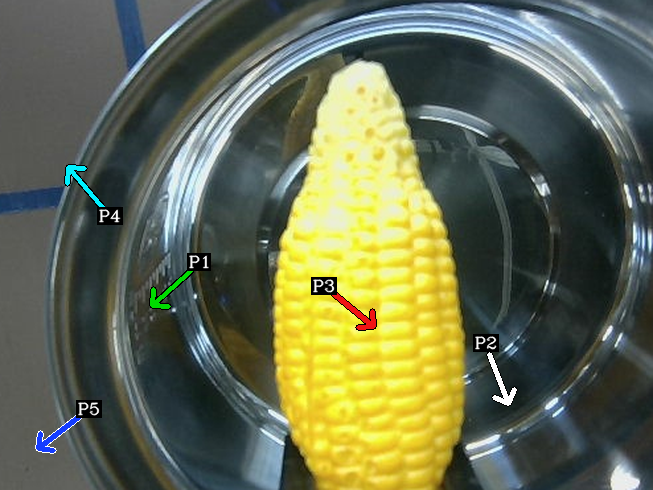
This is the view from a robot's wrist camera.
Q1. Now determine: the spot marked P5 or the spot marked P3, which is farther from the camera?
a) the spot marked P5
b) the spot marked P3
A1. a

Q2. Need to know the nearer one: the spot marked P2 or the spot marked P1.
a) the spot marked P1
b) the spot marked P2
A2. a

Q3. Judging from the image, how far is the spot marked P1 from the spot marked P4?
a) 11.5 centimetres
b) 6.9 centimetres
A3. a

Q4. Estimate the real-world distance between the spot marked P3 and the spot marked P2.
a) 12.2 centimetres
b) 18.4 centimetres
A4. b

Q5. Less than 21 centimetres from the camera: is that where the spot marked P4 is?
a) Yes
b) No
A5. b

